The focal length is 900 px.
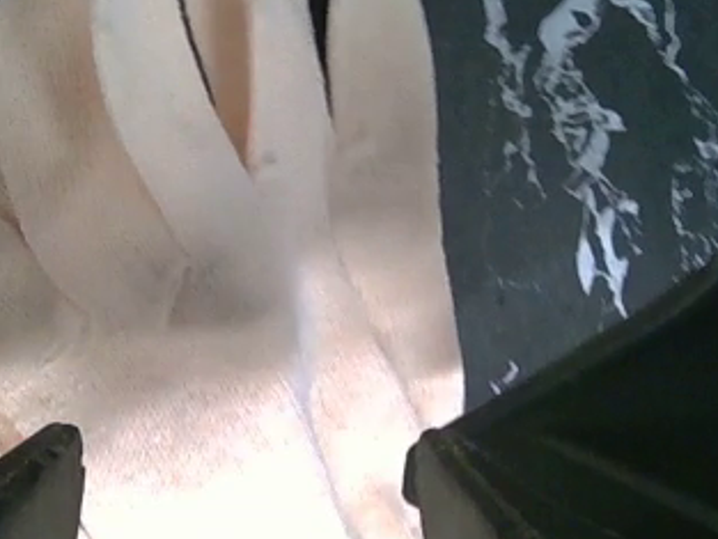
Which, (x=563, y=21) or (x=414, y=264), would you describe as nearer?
(x=414, y=264)

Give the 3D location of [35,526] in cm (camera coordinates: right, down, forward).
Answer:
(-4.1, 3.3, 10.9)

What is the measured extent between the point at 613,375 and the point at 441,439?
0.112 feet

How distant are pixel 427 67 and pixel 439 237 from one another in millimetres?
42

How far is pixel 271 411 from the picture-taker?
0.603 ft

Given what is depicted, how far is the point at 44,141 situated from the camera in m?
0.175

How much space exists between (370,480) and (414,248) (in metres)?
0.059

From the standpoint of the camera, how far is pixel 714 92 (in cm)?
29.8

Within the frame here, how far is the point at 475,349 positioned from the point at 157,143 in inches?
4.75

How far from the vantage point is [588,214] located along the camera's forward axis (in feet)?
0.900

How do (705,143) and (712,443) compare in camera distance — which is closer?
(712,443)

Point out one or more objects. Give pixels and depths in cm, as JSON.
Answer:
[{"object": "cream knit red-cuffed glove", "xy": [203, 349], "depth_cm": 18.1}]

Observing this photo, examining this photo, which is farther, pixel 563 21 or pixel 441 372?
pixel 563 21

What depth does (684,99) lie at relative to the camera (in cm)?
29.1

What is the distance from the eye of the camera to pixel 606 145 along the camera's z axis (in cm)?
27.6

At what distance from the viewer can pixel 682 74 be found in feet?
0.949

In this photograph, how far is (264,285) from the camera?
7.56 inches

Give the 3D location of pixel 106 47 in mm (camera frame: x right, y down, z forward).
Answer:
(-46, -41, 164)
